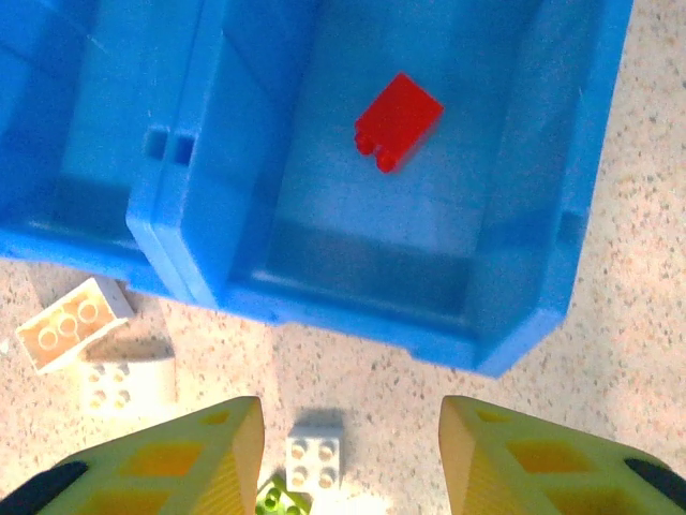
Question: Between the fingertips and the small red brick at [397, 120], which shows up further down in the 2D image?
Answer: The fingertips are further down in the 2D image.

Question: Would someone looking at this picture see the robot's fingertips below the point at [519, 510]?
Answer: No.

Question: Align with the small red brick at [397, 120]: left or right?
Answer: Easy: right.

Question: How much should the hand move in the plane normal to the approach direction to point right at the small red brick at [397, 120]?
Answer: Aligning the claw with the small red brick at [397, 120] in gripper coordinates takes 2.6 cm right and 4.1 cm up.

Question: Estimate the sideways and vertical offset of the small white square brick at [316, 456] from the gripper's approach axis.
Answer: It's 1.8 cm left and 13.5 cm down in the gripper's frame.

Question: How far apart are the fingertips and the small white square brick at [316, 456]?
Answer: Close to 16.8 cm.

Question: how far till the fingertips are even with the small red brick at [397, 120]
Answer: Still 16.7 cm.

